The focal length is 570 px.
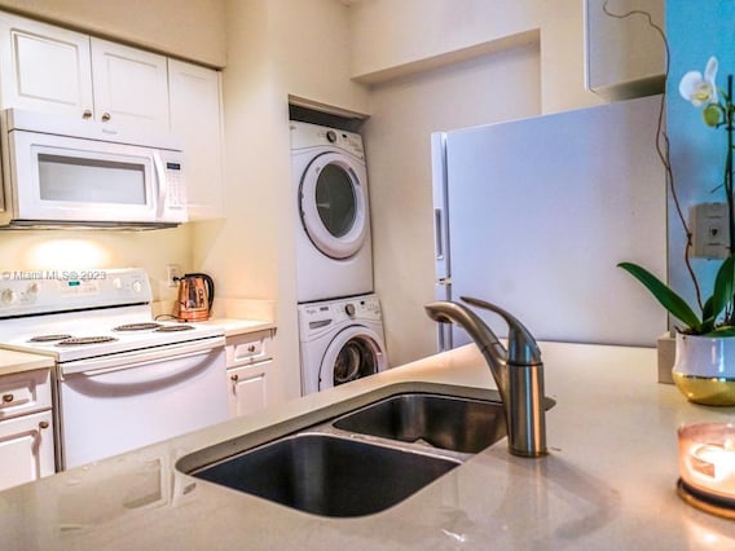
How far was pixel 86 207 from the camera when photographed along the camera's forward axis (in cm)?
244

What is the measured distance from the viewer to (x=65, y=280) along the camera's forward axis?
270cm

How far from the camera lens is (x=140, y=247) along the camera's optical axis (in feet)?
10.2

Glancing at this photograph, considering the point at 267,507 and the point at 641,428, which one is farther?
the point at 641,428

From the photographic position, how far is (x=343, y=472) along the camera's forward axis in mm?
1042

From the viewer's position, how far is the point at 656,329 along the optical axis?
6.18 ft

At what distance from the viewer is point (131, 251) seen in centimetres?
307

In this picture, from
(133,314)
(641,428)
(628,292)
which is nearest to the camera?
(641,428)

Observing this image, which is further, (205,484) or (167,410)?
(167,410)

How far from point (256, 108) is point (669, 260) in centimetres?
223

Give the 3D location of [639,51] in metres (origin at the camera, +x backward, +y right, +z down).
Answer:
(-1.94, 0.92, -0.76)

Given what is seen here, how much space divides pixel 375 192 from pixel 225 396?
5.48 feet

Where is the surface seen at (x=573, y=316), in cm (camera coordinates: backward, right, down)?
(-203, 73, 14)

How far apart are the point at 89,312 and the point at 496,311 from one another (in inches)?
97.7

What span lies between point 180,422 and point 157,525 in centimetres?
185

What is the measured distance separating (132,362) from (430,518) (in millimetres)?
1845

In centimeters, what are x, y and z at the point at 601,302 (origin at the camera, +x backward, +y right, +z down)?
(-198, 81, 9)

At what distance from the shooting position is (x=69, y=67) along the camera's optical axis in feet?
8.01

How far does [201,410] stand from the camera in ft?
8.20

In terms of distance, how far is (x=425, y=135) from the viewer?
3418 millimetres

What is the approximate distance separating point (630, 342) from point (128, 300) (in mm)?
2381

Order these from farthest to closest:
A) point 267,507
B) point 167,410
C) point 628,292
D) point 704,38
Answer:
1. point 167,410
2. point 628,292
3. point 704,38
4. point 267,507

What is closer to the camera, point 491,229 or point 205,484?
point 205,484
